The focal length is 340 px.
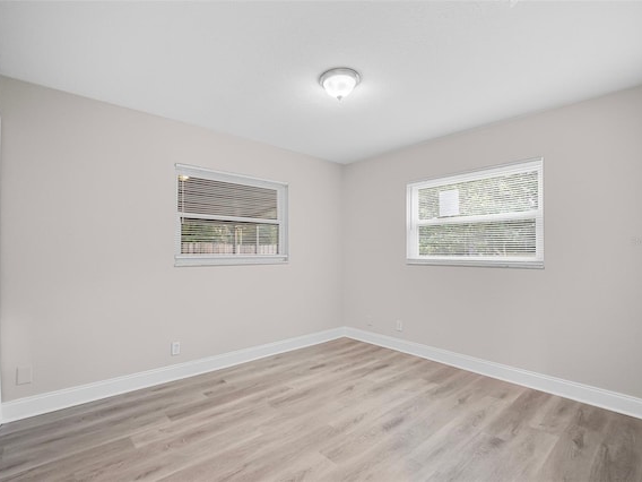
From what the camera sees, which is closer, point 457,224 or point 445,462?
point 445,462

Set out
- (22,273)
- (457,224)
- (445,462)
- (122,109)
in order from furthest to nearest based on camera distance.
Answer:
(457,224)
(122,109)
(22,273)
(445,462)

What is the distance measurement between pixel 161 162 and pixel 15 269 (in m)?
1.43

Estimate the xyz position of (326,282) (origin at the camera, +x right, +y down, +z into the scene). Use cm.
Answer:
(6, 58, 476)

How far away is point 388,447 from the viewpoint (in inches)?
86.5

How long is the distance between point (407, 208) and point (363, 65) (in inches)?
84.7

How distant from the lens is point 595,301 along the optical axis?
9.42 ft

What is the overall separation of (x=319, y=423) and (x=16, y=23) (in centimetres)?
317

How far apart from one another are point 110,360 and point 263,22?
2876 mm

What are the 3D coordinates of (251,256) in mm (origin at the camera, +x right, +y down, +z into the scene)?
(-824, 180, 3978)

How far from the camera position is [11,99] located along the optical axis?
246 cm

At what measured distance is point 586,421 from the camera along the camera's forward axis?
8.43 ft

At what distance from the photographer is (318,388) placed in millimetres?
3083

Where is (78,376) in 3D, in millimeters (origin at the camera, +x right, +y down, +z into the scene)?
(-1978, 1100, 2703)

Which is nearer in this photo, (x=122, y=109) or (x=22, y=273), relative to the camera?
(x=22, y=273)

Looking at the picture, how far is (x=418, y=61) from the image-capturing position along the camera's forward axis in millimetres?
2351

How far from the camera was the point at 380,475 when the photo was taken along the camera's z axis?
1927mm

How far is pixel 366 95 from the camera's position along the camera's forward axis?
2.84m

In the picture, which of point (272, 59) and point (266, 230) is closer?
point (272, 59)

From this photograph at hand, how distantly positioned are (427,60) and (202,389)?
126 inches

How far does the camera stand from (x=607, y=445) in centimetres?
227

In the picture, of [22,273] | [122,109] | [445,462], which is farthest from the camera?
[122,109]

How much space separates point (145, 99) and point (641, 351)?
14.5ft
